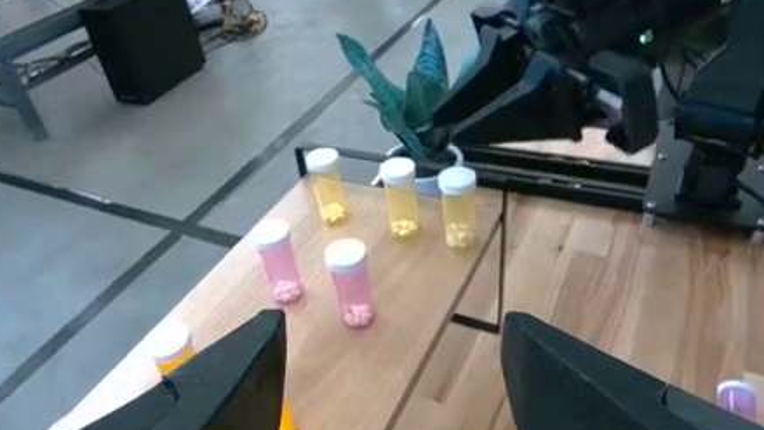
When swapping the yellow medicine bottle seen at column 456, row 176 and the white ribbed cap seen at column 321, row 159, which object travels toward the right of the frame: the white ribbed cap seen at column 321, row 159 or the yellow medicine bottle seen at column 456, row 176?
the white ribbed cap

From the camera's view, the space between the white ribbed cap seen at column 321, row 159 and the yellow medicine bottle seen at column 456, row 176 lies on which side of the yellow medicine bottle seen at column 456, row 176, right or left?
left

